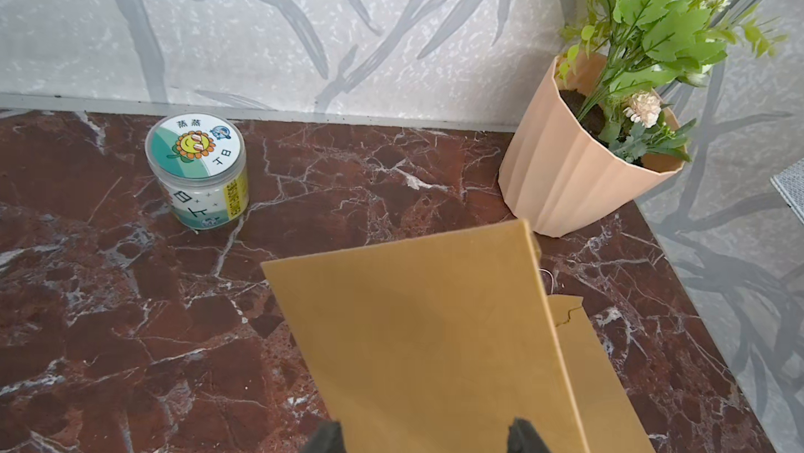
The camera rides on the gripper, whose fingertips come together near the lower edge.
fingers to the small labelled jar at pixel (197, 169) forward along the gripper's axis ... 27.5cm
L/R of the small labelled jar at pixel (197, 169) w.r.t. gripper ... left
